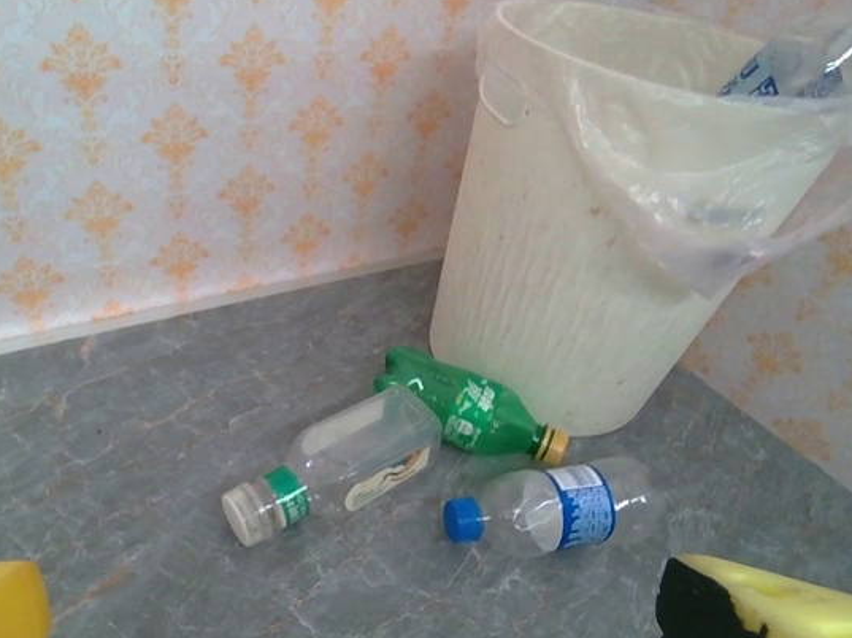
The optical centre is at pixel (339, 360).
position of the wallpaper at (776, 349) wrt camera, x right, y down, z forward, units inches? (17.9, -0.4, 25.4)
